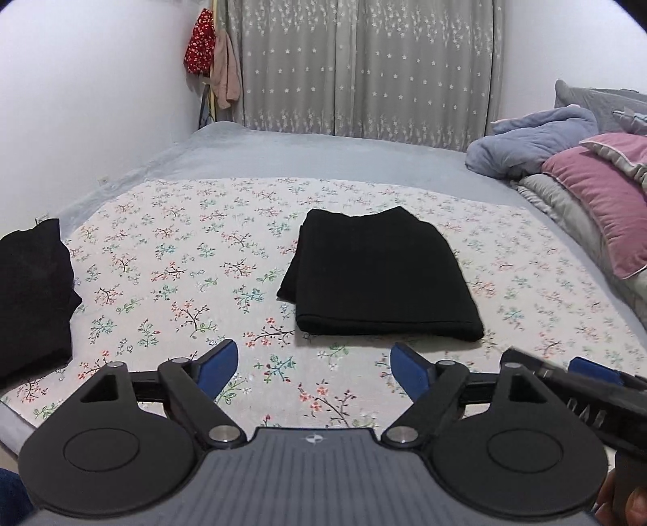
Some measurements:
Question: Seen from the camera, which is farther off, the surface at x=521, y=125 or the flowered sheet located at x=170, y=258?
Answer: the surface at x=521, y=125

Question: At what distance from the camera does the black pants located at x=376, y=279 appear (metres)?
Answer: around 0.377 metres

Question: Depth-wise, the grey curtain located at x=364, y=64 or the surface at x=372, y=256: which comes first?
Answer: the surface at x=372, y=256

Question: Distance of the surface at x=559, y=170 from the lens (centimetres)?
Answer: around 64.8 centimetres

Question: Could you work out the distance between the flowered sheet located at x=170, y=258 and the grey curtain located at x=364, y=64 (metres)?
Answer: around 2.291 metres

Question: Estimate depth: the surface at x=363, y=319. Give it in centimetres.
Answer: around 31.4 centimetres

